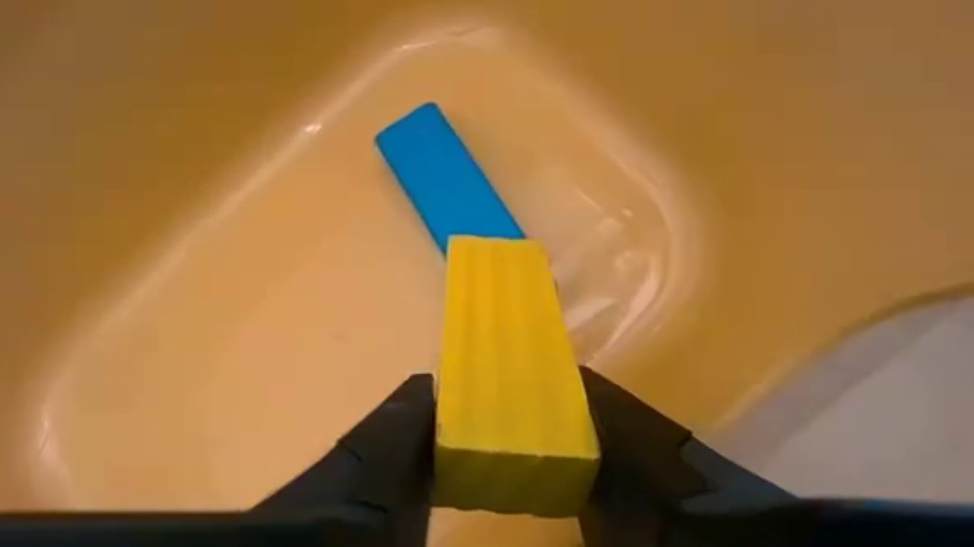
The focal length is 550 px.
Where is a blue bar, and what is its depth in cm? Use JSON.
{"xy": [447, 175], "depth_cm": 17.5}
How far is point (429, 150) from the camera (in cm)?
17.7
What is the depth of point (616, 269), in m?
0.17
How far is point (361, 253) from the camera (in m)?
0.19
